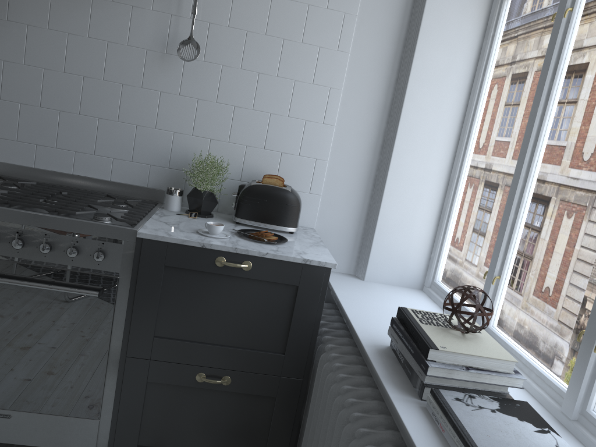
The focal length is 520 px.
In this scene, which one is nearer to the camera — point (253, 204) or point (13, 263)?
point (13, 263)

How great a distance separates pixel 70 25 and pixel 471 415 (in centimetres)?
216

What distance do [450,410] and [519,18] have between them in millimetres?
1639

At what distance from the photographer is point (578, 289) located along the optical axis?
1.50 meters

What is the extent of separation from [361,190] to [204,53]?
962 mm

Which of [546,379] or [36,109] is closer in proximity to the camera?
[546,379]

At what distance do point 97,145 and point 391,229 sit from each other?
55.5 inches

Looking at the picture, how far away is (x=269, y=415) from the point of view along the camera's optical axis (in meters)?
2.01

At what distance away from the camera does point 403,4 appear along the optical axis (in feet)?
7.71

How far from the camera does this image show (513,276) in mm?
1851

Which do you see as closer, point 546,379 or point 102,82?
point 546,379

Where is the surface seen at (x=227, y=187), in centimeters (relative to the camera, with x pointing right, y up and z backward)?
(-33, 17, -243)

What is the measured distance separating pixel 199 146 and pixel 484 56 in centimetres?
134

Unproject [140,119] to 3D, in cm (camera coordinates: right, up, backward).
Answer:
(-71, 47, -233)

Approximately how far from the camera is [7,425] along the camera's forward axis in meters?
1.91

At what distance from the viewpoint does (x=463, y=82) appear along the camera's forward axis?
236 centimetres

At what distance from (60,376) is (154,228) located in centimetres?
64

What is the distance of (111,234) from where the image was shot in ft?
5.95

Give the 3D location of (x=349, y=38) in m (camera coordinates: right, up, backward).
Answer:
(0.23, 0.84, -2.35)

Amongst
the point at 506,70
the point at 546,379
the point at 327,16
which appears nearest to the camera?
the point at 546,379

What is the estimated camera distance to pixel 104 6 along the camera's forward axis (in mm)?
2222

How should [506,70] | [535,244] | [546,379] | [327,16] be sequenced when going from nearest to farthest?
[546,379] → [535,244] → [506,70] → [327,16]

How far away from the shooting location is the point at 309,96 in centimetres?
239
